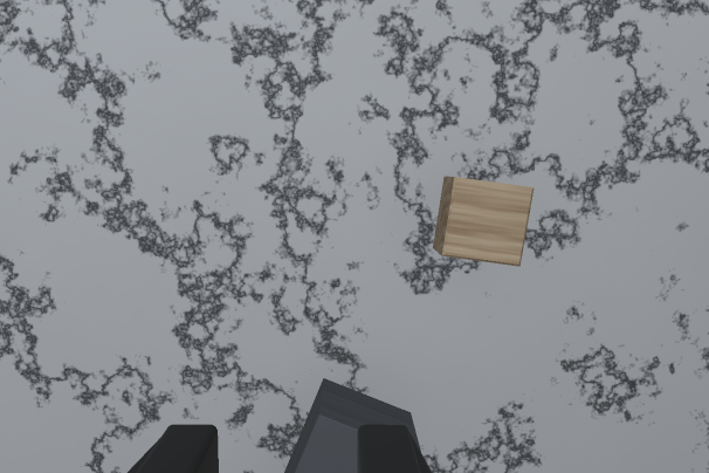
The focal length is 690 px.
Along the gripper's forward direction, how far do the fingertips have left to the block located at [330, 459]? 6.8 in
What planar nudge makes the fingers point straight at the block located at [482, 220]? 3.0 in right / 1.4 in up
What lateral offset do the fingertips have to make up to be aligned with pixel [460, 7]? 2.7 in right
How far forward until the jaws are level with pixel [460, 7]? 8.9 in
